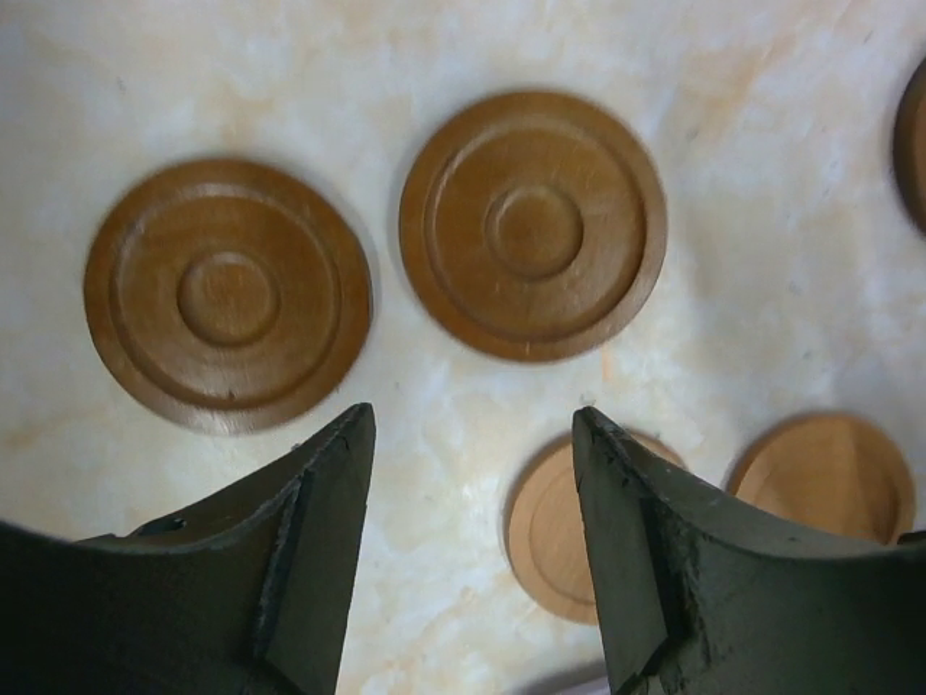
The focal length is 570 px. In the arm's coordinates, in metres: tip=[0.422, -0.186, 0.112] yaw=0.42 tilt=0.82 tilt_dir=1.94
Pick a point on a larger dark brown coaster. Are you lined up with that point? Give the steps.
Larger dark brown coaster: pixel (226, 281)
Where the gripper would land if lowered vertically: (463, 381)
Error right in the picture ≈ -0.094 m
Error up in the picture ≈ 0.042 m
Picture right, in the arm's axes = (cos(yaw), sin(yaw)) = (cos(0.42), sin(0.42)) = (0.913, 0.408)
Picture up, in the arm's axes = (-sin(yaw), cos(yaw)) = (-0.408, 0.913)
Move = error right × picture right + error up × picture up = -0.094 × (0.913, 0.408) + 0.042 × (-0.408, 0.913) = (-0.103, 0.000) m
Goal = tip + move = (0.422, -0.186) + (-0.103, 0.000) = (0.319, -0.186) m
Distance to move = √((-0.103)² + 0.000²) = 0.103 m
Lined up (within 0.02 m)? 0.103 ≥ 0.02, so no
